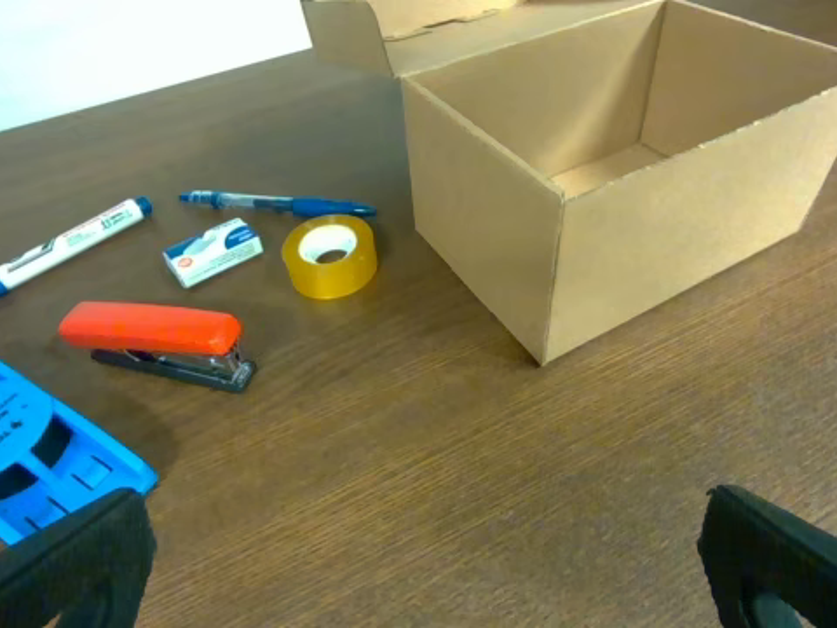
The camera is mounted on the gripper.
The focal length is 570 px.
Operator: Distance between end-effector fingertips and the tape roll? Round it. Answer in a sentence.
Robot: I estimate 25 centimeters.
Operator: Does the blue plastic case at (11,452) lie on the left-hand or right-hand side of the gripper? Tell me briefly.
Robot: The blue plastic case? left.
